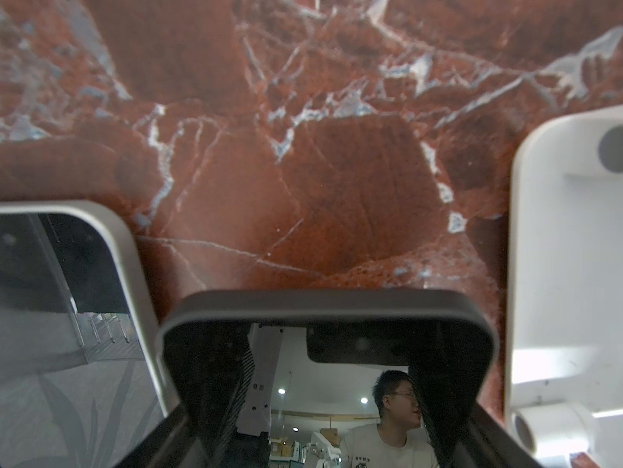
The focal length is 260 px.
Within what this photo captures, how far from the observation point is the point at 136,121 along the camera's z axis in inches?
2.88

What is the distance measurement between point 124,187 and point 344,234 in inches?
2.55

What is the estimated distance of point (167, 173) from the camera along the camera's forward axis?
7.7 centimetres

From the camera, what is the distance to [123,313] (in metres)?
0.081

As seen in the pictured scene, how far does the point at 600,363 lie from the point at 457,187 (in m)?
0.072

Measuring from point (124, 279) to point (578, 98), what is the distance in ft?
0.424

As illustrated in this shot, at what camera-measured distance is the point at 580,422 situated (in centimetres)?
7.4

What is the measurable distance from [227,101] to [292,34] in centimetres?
2.2

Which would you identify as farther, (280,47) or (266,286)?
(266,286)

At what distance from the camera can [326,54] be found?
6.5 cm

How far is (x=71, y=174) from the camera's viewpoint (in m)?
0.079

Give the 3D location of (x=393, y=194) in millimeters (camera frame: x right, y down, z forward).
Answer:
(24, -11, 74)

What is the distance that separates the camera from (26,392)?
0.093 metres

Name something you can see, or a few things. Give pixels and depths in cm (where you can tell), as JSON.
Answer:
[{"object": "silver-edged phone", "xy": [37, 304], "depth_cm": 8.2}, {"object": "empty white stand", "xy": [604, 262], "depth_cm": 6.7}, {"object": "black phone", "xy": [321, 308]}]

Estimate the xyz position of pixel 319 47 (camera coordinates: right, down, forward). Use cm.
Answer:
(0.2, -4.3, 6.5)

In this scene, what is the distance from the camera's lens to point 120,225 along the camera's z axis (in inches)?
2.99
